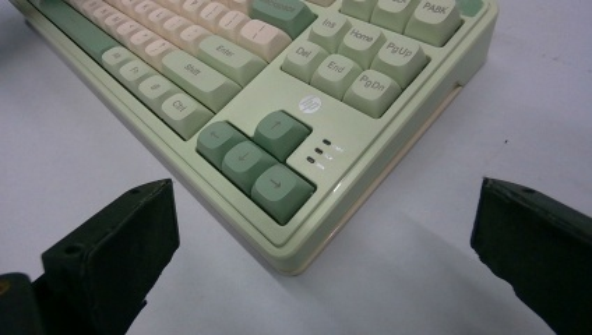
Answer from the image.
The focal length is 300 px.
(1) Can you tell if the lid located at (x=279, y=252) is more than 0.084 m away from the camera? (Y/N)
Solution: not in frame
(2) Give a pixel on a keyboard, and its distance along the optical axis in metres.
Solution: (x=293, y=131), 0.12 m
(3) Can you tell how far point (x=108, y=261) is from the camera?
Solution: 0.06 m
